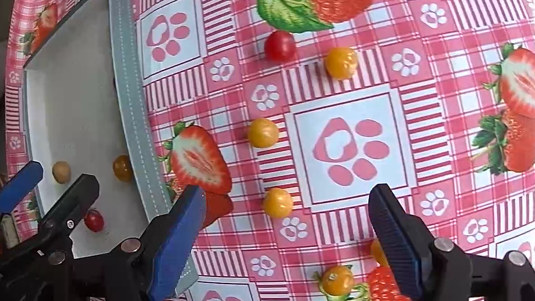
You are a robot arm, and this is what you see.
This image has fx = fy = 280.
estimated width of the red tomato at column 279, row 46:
2.1 cm
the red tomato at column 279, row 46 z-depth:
17.5 cm
